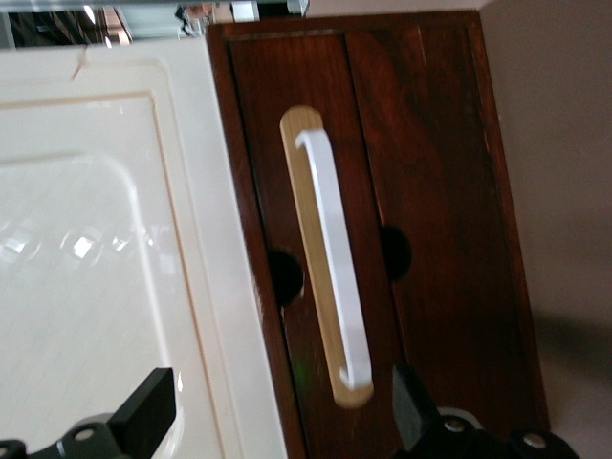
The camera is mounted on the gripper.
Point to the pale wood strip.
309,249
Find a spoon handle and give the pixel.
I don't see any spoon handle in this image.
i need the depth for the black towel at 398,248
I can't find the black towel in this picture.
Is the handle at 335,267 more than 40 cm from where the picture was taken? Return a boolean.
False
